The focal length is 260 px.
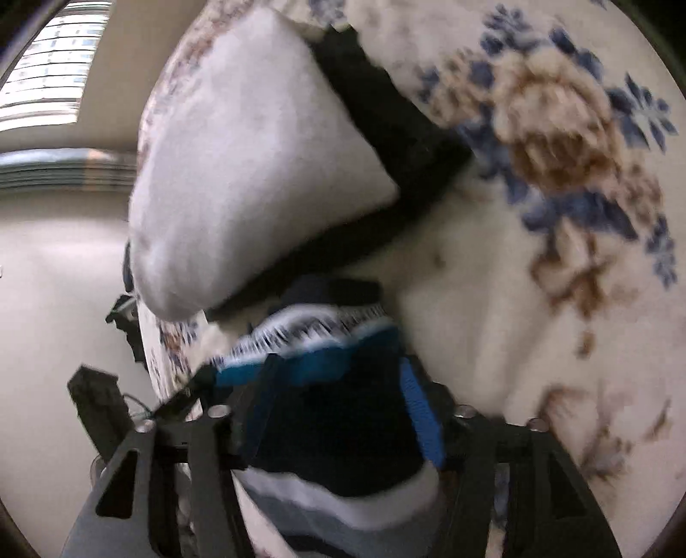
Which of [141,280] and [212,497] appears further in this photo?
[141,280]

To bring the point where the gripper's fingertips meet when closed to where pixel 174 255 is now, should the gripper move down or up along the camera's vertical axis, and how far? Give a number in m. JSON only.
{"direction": "up", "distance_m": 0.060}

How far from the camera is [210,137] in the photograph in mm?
119

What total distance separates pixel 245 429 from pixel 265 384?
0.02 m

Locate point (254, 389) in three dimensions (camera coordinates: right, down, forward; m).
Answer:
(-0.031, 0.036, 0.088)

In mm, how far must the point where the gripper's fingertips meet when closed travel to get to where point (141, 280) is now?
177

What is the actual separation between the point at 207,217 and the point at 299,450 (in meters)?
0.14

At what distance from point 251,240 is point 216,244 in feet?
0.07

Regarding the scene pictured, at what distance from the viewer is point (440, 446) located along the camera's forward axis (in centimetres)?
6.4

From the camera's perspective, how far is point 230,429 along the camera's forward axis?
72mm

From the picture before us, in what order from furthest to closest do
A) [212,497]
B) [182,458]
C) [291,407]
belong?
[291,407] > [182,458] > [212,497]

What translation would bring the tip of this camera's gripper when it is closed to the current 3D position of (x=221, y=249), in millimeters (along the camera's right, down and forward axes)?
(-64, -59, 2)

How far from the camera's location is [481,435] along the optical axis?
0.06m

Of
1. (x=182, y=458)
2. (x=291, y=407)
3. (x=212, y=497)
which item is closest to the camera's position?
(x=212, y=497)

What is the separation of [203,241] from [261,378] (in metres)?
0.09

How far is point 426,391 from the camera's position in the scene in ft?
0.28

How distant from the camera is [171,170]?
142 mm

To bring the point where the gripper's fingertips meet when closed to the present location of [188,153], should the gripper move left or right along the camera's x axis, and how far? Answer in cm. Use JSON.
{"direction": "left", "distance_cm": 9.7}

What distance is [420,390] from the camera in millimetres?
87

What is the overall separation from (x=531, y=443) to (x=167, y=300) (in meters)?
0.23

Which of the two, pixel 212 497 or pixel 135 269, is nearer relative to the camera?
pixel 212 497

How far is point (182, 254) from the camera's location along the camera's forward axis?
14.8 cm

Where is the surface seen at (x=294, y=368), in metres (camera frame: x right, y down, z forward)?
(-0.021, 0.037, 0.121)

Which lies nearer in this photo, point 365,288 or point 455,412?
point 455,412

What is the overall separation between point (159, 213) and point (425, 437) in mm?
208

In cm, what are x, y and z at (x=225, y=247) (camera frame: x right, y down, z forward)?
(-6.1, -2.3, 13.0)

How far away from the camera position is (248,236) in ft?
0.41
